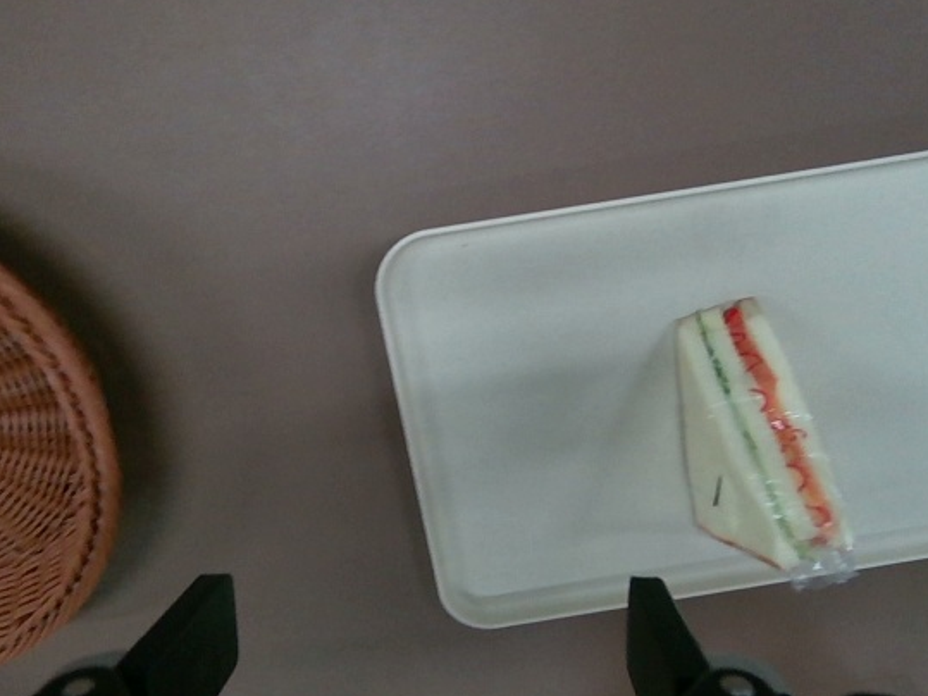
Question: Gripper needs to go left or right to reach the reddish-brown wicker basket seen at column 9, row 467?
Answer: It's left for the reddish-brown wicker basket seen at column 9, row 467.

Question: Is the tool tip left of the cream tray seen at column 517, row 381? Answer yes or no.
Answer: yes

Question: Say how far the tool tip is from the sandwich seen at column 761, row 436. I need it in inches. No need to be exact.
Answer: Close to 9in.

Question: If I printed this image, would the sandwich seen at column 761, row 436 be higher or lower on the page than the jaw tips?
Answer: The sandwich seen at column 761, row 436 is higher in the image.

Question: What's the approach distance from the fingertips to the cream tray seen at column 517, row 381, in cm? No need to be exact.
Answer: 24cm along the approach axis.

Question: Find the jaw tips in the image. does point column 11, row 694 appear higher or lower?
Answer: Point column 11, row 694 is lower in the image.

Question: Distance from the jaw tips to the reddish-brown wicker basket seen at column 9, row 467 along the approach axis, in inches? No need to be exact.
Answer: Still 9in.

